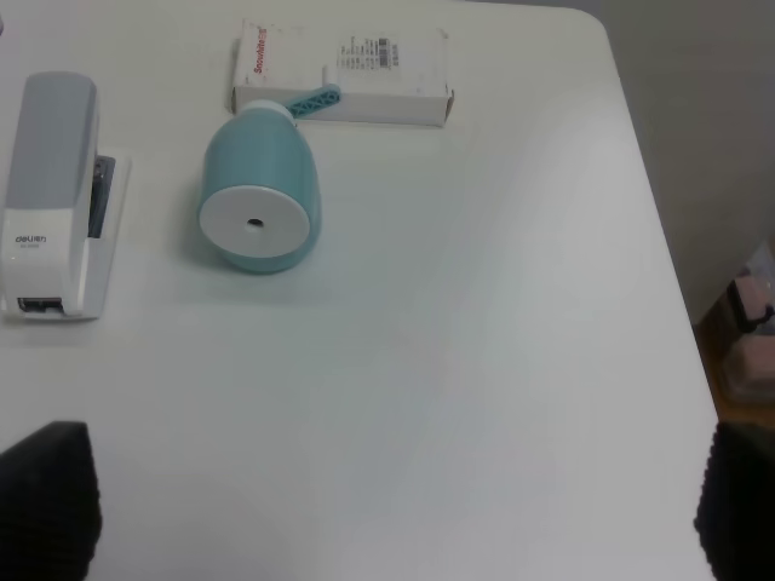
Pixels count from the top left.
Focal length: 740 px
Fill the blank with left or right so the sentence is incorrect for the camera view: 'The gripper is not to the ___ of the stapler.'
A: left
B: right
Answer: B
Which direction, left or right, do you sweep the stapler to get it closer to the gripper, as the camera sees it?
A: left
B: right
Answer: B
